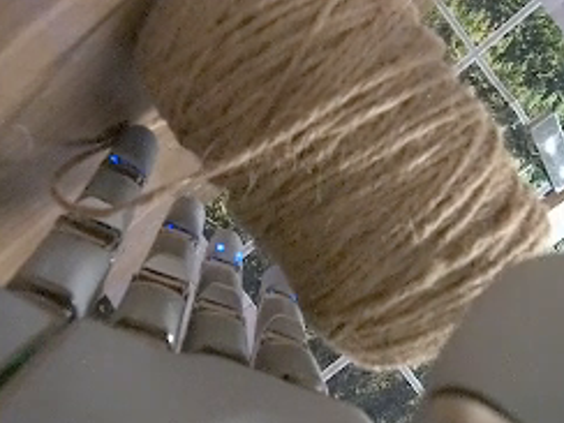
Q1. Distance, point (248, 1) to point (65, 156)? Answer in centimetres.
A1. roughly 8.4 cm

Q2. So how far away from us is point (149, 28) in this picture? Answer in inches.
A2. The depth is 4.8 in.

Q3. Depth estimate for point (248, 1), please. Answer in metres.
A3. Looks like 0.112 m.

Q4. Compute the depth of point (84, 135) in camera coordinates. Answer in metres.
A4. The camera is 0.161 m from point (84, 135).

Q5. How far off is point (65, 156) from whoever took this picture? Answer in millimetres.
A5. It's roughly 164 mm from the lens.

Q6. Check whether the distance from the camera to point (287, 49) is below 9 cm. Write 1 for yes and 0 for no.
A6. 0

